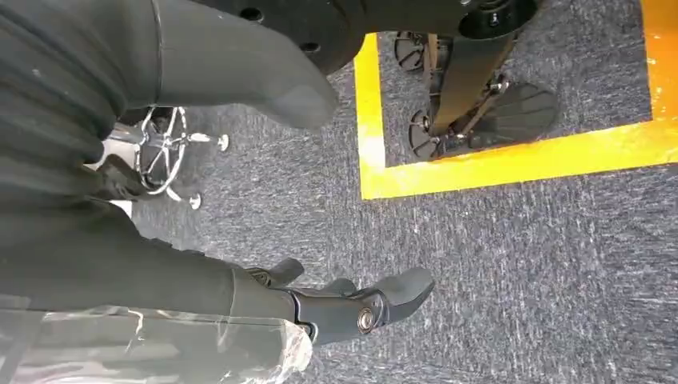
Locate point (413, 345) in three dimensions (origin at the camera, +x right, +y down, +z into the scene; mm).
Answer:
(139, 282, 645)

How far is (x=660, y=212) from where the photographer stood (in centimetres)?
46.9

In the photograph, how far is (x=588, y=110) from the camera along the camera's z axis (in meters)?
0.520

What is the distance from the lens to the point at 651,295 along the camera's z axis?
0.468 m

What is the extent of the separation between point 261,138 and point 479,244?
1.960 feet

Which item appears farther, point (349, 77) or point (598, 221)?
point (349, 77)

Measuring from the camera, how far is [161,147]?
1.155 m

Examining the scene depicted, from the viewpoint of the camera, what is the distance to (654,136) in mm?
478

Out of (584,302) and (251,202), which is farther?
(251,202)

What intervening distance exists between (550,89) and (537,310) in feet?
1.154

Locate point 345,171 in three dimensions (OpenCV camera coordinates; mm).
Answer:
(14, -50, 765)

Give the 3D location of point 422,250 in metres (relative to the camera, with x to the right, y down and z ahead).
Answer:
(0.156, 0.106, 0.651)

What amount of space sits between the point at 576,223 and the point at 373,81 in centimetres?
46.4

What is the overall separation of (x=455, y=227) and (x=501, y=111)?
0.213 meters

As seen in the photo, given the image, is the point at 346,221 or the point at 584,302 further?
the point at 346,221

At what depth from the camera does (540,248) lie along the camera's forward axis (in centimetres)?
54.2

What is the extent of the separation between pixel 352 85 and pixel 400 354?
56.9cm

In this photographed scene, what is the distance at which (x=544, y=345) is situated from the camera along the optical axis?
0.529 meters

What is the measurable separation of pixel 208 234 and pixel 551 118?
0.883 metres

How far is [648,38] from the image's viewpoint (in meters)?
0.490

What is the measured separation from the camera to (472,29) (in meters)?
0.257
